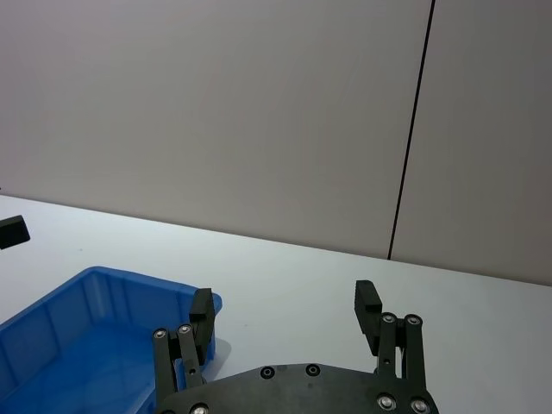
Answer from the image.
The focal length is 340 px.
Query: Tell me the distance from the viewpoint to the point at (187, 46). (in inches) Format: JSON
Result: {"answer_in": 21.6}
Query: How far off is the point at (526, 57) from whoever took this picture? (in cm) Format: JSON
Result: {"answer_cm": 42.1}
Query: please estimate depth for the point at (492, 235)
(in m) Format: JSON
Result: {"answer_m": 0.517}
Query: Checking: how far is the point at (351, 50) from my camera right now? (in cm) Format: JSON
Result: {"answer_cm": 48.1}
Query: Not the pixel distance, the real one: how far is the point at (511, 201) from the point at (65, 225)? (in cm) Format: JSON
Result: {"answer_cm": 77.6}
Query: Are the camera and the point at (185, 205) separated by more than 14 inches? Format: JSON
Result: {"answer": true}
